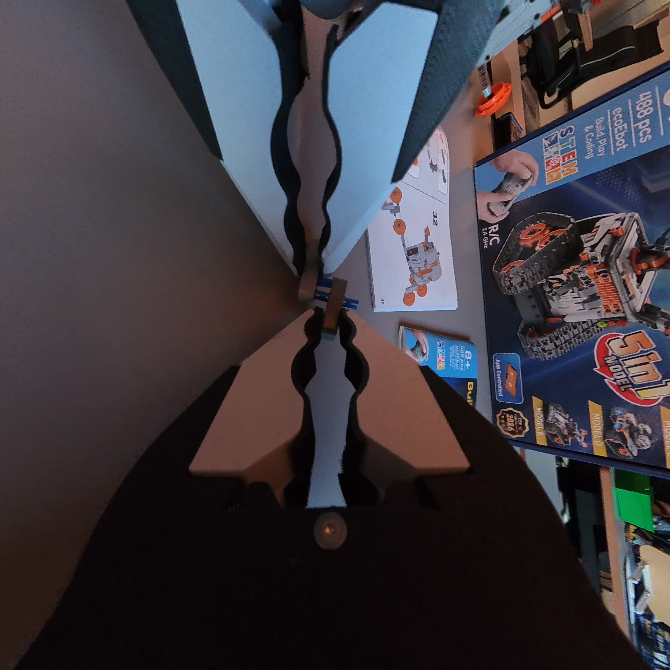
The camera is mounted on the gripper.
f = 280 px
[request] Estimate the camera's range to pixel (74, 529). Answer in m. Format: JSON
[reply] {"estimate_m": 0.090}
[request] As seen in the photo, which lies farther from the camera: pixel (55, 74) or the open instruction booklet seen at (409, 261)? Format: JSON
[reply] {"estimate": "open instruction booklet seen at (409, 261)"}
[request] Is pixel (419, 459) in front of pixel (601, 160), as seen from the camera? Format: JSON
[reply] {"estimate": true}
